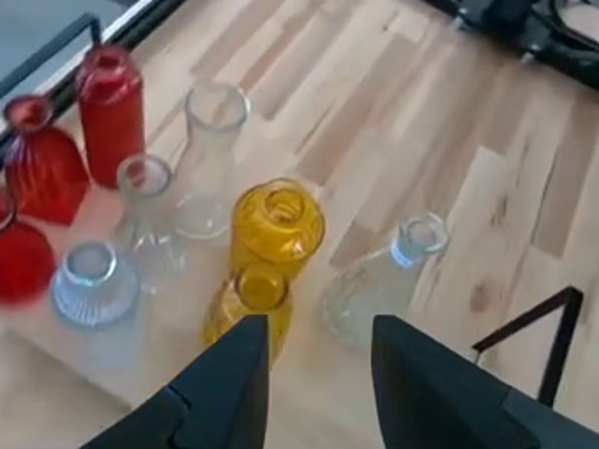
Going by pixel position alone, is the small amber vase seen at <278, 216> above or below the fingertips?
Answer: Above.
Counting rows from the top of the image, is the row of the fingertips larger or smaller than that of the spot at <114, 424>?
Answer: Smaller.
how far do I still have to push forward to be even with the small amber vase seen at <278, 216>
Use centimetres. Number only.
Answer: 30.7
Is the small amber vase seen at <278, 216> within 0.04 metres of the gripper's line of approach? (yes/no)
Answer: No.
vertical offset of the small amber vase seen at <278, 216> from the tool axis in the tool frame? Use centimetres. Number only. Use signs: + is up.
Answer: -7.1
